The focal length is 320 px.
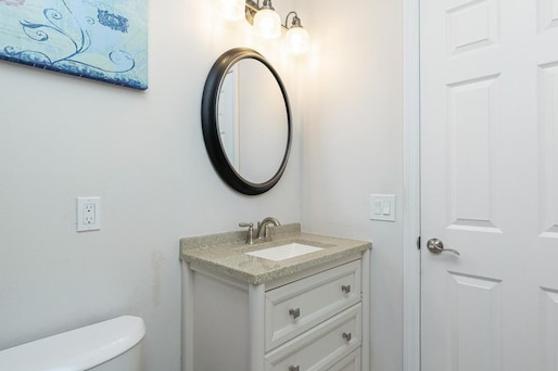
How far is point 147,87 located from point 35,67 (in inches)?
13.8

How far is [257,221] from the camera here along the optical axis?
1692 mm

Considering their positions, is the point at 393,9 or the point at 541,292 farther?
the point at 393,9

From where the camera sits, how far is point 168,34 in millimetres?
1340

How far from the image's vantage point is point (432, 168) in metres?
1.39

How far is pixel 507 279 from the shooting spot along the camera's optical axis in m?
1.20

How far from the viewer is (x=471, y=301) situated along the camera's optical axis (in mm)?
1285

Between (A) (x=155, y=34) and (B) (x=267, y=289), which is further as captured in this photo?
(A) (x=155, y=34)

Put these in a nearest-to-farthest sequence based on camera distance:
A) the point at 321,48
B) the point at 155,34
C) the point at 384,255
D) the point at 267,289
the point at 267,289 → the point at 155,34 → the point at 384,255 → the point at 321,48

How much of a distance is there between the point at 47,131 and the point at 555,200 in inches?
68.9

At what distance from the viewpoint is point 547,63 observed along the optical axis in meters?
1.11

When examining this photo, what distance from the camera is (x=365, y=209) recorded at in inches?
64.0

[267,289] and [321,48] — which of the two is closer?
[267,289]

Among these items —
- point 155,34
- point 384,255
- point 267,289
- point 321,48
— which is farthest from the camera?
point 321,48

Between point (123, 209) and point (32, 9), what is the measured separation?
27.1 inches

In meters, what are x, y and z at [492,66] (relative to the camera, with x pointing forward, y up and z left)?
(1.23, 0.47, -0.85)

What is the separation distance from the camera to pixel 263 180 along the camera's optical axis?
1.69m

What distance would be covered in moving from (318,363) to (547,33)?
4.98 feet

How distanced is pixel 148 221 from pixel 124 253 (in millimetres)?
144

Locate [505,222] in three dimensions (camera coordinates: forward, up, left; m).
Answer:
(1.20, -0.15, -0.88)

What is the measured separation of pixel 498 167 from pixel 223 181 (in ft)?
3.85

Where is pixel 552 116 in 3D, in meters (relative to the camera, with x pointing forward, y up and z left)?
(1.11, 0.25, -0.98)

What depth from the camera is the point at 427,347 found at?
1.40m
